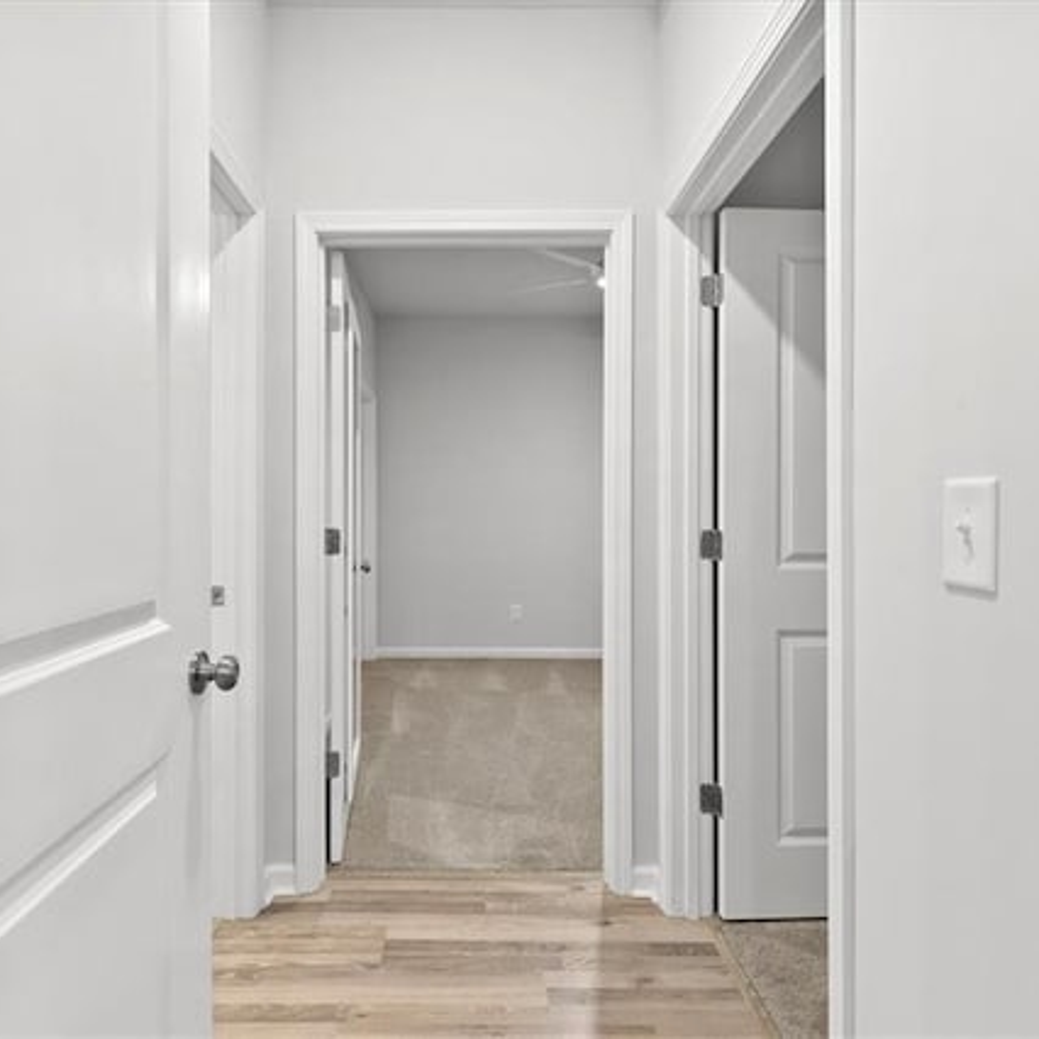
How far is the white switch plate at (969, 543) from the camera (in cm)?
107.9
